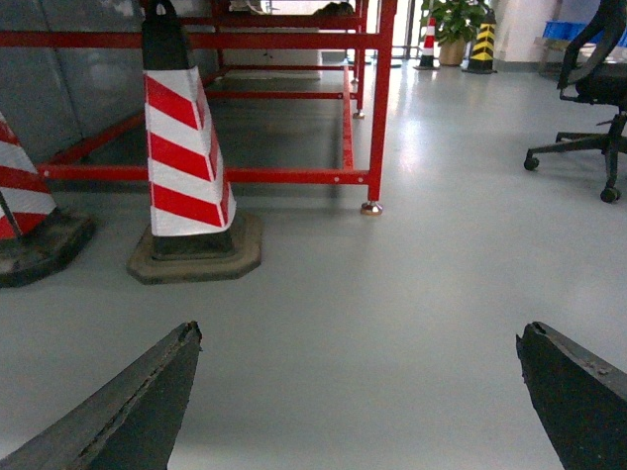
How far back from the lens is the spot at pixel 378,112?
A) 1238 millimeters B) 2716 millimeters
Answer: A
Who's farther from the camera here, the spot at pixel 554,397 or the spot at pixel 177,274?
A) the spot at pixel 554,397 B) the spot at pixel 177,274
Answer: B
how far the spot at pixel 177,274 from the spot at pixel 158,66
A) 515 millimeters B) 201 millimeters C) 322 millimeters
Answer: A
